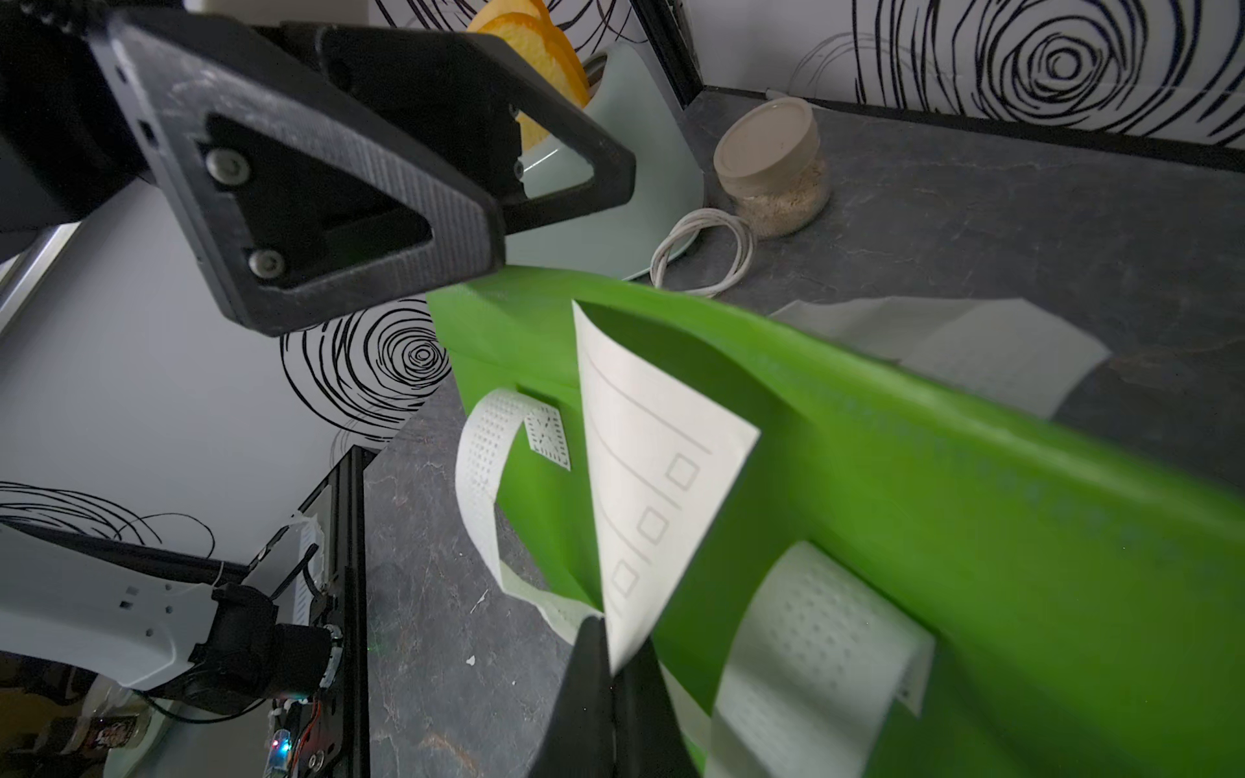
### Looking at the small jar at pixel [767, 155], how wide is it? No need to be exact.
About 0.08 m.

### how far away is the small jar at pixel [767, 155] from the camera in this shot
No need to be exact.
About 0.33 m.

